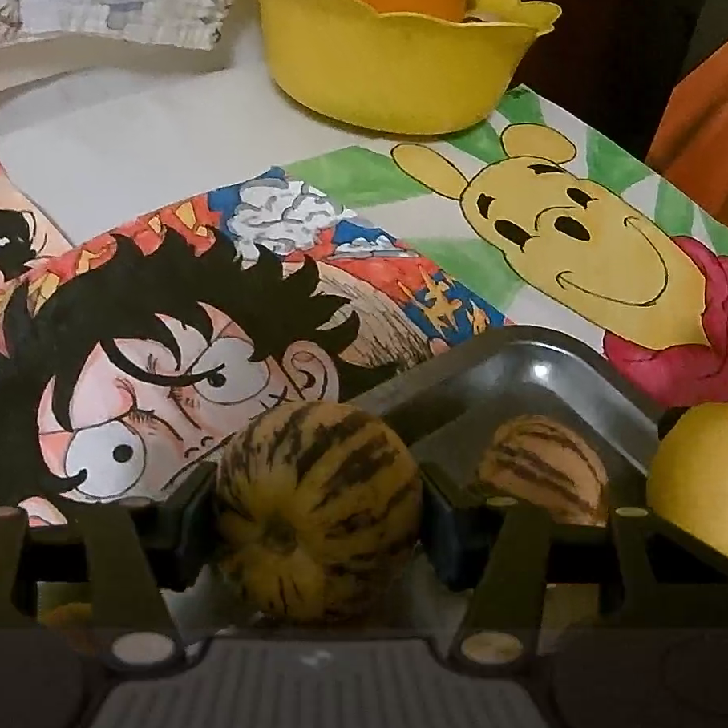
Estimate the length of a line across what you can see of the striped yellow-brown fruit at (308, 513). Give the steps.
True size ≈ 4.3 cm
Opposite edges: (218, 513), (419, 513)
Size in the image = 419 - 218 = 201 px
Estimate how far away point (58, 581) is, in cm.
8.4
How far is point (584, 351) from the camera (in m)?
0.225
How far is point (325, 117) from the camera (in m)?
0.386
